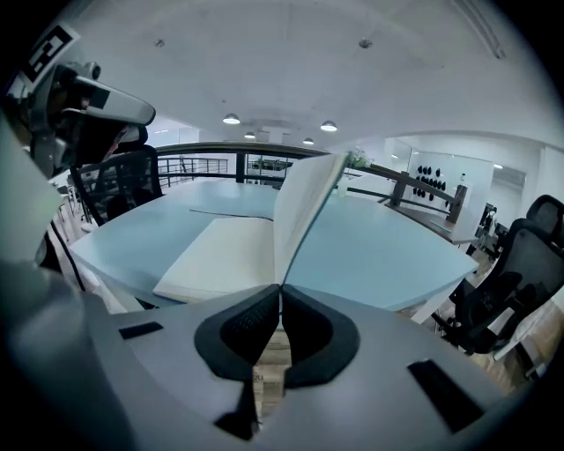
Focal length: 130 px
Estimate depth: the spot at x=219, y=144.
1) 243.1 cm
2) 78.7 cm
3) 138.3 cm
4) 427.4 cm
2
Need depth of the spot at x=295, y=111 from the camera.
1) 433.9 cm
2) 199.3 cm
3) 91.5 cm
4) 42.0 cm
1
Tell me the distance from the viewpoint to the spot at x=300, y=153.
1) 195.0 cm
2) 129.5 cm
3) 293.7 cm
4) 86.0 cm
4
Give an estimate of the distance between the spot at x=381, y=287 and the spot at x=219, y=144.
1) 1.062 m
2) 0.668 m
1
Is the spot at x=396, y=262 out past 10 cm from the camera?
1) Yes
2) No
1
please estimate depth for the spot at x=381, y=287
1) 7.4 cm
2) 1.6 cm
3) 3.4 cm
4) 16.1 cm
4
